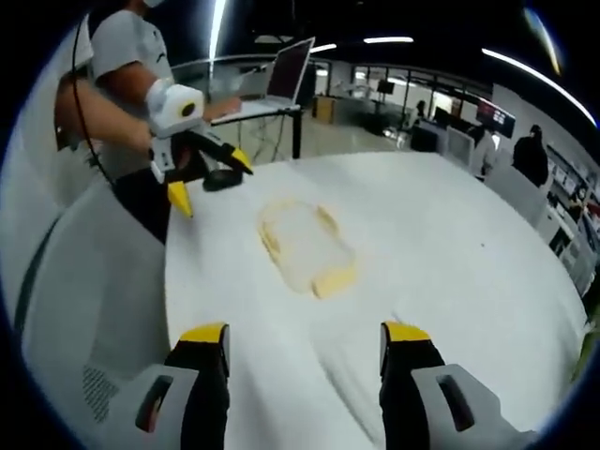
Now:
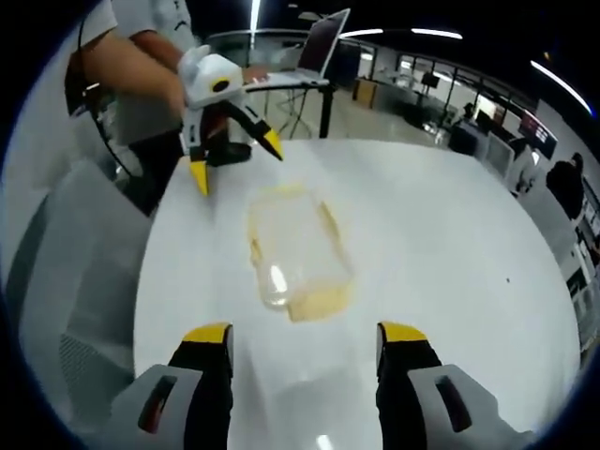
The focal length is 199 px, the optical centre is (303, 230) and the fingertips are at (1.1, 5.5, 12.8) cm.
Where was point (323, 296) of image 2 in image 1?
[336, 277]
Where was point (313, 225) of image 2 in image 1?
[314, 225]
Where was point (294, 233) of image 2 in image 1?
[301, 234]
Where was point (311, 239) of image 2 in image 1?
[316, 236]
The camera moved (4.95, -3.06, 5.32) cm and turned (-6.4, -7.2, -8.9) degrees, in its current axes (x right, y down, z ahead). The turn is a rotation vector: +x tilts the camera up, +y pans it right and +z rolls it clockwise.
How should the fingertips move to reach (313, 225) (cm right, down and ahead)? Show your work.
Same point in image 1: (314, 225)
Lens distortion: small
Corrected for the turn = (314, 225) rotated by (6.4, 7.2, 8.9) degrees = (342, 206)
Disparity in x = 342 − 313 = 29 px
Pixels from centre = 342 − 303 = 39 px
Depth = (focal length × move right − pixels from centre × move ahead) / disparity = (199 × 4.95 − 39 × 5.32) / 29 = (985.05 − 207.48) / 29 = 777.57 / 29 = 26.8 cm
Right of the camera = (x − centre x) × depth / focal length = (313 − 303) × 26.8 / 199 = 1.3 cm
Down from the camera = (y − centre y) × depth / focal length = (225 − 230) × 26.8 / 199 = -0.7 cm
From the fingertips = (right, down, depth) − fingertips = (1.3, -0.7, 26.8) − (1.1, 5.5, 12.8) = (0.2, -6.2, 14.0) cm
Would closing now pinch that exact spot? no
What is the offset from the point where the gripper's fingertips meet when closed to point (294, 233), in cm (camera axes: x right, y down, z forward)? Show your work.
Same point in image 1: (301, 234)
Lens distortion: small
Corrected for the turn = (301, 234) rotated by (6.4, 7.2, 8.9) degrees = (327, 213)
Disparity in x = 327 − 294 = 33 px
Pixels from centre = 327 − 303 = 24 px
Depth = (focal length × move right − pixels from centre × move ahead) / disparity = (199 × 4.95 − 24 × 5.32) / 33 = (985.05 − 127.68) / 33 = 857.37 / 33 = 26.0 cm
Right of the camera = (x − centre x) × depth / focal length = (294 − 303) × 26.0 / 199 = -1.2 cm
Down from the camera = (y − centre y) × depth / focal length = (233 − 230) × 26.0 / 199 = 0.4 cm
From the fingertips = (right, down, depth) − fingertips = (-1.2, 0.4, 26.0) − (1.1, 5.5, 12.8) = (-2.3, -5.1, 13.2) cm
Would closing now pinch that exact spot? no
